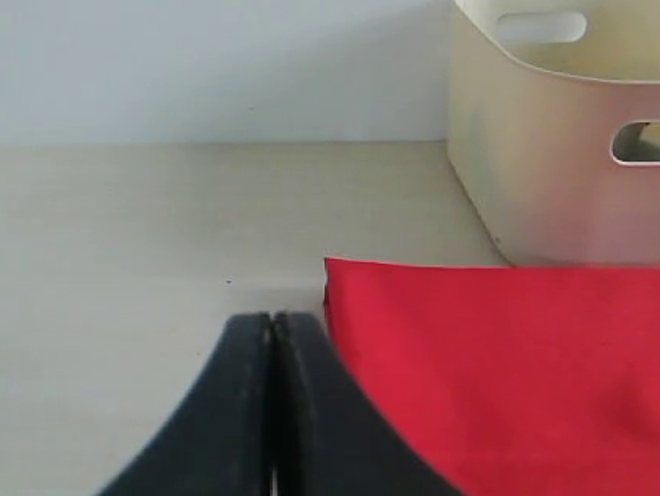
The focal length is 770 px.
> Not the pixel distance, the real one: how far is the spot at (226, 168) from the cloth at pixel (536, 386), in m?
0.331 m
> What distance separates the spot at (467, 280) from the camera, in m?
0.496 m
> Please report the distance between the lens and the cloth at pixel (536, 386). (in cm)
41.9 cm
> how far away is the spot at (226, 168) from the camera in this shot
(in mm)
650 mm
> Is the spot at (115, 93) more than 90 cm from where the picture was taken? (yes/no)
no
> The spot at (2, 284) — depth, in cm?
49.2 cm
